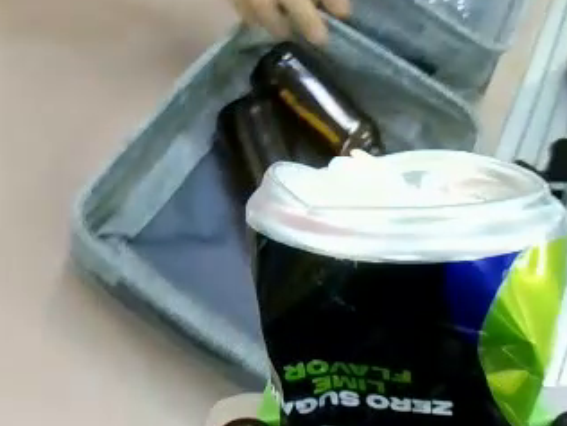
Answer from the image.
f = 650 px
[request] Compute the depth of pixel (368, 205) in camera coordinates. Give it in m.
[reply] It's roughly 0.105 metres from the lens.
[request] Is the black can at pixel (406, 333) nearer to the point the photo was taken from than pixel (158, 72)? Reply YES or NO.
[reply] YES
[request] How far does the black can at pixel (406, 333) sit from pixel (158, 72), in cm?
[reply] Around 51.2 centimetres, point to point.
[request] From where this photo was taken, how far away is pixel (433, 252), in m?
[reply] 0.095 metres.
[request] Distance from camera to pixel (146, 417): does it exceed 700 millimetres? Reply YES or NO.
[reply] NO
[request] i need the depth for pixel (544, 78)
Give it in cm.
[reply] Roughly 89.6 centimetres.
